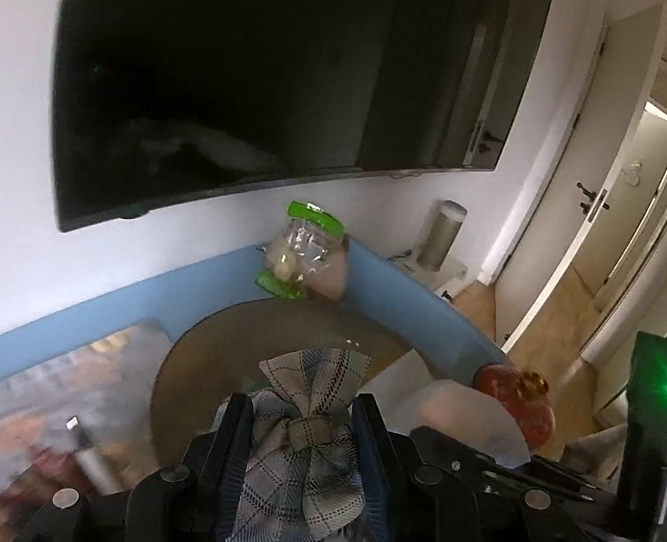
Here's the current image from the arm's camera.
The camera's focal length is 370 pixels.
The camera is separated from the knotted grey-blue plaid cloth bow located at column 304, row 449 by 4.3 inches.
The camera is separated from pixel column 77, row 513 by 1.9 inches.
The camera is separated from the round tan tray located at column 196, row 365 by 10.8 inches.
